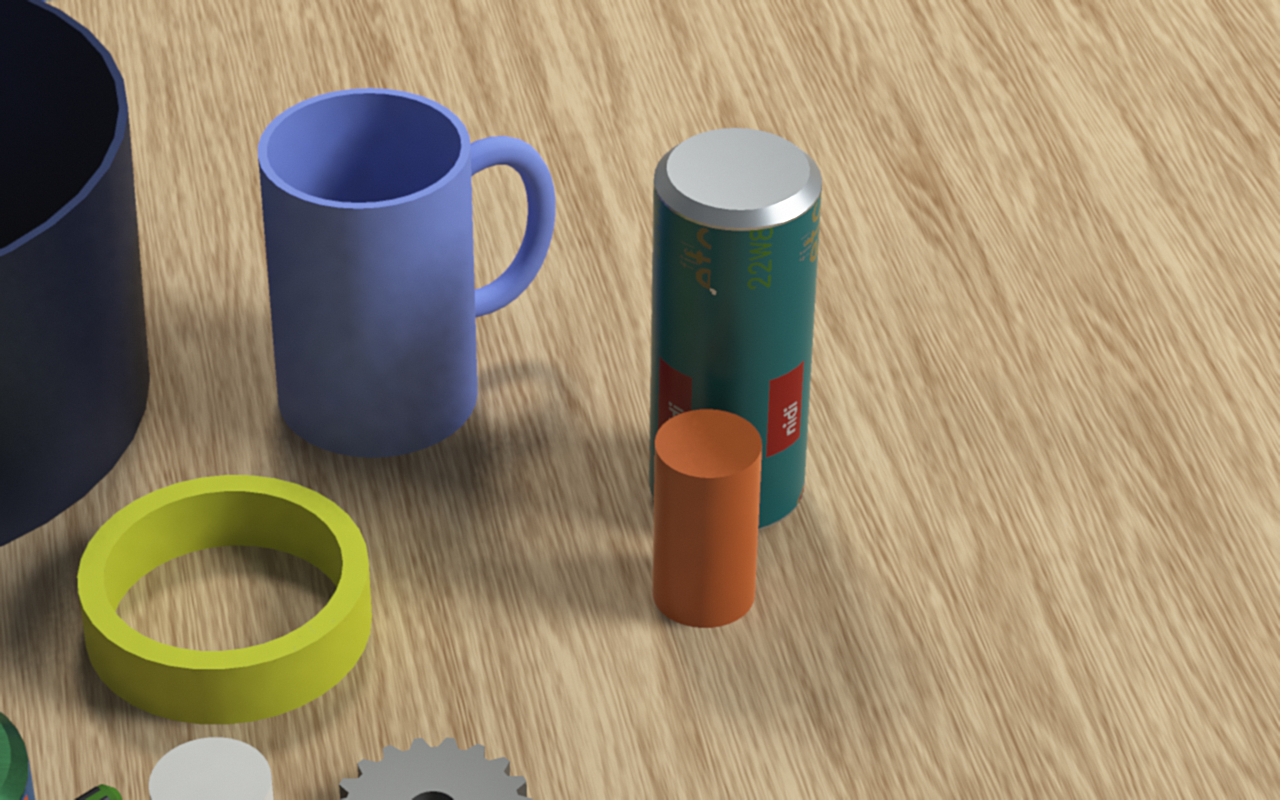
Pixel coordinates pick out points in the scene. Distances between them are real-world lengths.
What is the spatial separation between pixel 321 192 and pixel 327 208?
0.071 m

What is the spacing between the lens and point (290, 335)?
3.439 feet

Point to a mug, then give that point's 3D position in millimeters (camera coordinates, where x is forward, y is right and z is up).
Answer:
[383, 265], at (1016, -84, 44)

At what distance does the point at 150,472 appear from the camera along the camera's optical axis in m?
1.060

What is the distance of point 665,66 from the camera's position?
1.261 metres

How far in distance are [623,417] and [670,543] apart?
109mm

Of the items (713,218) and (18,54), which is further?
(18,54)

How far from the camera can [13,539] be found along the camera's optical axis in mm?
1031

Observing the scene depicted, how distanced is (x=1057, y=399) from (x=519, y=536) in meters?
0.203

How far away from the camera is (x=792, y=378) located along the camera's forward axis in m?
1.000

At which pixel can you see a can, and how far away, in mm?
(737, 295), 969 mm

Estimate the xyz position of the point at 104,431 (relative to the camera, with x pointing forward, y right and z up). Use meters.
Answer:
(1.047, -0.181, -0.011)

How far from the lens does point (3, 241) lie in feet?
3.790

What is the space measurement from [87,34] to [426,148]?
4.84 inches

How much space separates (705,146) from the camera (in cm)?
98.0

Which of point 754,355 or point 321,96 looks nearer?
point 754,355

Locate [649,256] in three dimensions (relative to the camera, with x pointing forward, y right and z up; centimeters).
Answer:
(116.0, 0.4, 5.4)

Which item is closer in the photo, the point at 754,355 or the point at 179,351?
the point at 754,355

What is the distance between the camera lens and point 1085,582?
3.351 feet
